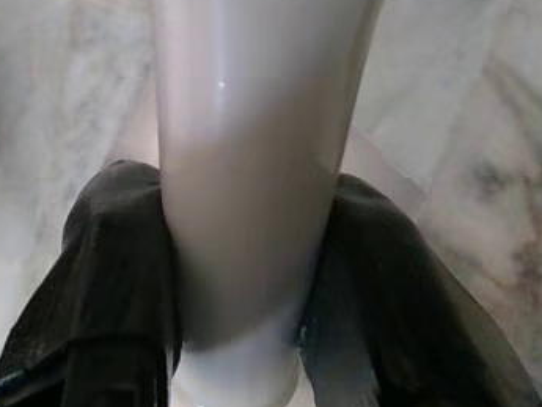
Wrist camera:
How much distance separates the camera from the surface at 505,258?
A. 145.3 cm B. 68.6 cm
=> B
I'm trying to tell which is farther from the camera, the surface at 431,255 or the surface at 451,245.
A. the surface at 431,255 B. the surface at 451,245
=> B
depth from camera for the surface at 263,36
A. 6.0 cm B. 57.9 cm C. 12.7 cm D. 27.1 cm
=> A
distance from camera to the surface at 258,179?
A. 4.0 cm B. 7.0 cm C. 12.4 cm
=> B
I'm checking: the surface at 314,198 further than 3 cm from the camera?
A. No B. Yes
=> B
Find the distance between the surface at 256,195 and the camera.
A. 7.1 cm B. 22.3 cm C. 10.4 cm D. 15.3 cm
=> A
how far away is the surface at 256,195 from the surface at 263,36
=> 1.9 cm.
